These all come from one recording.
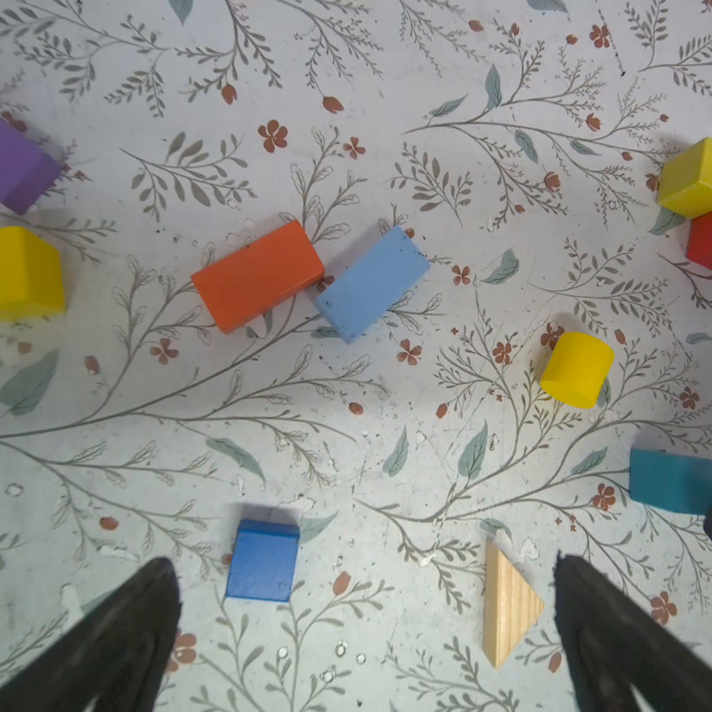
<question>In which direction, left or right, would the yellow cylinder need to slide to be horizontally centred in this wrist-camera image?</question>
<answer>left</answer>
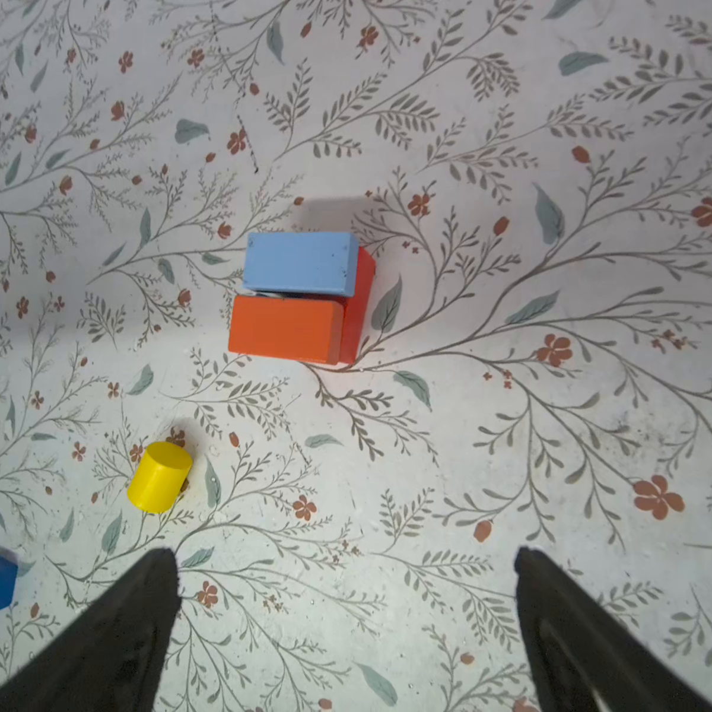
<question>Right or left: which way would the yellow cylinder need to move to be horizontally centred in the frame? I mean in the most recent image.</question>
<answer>right</answer>
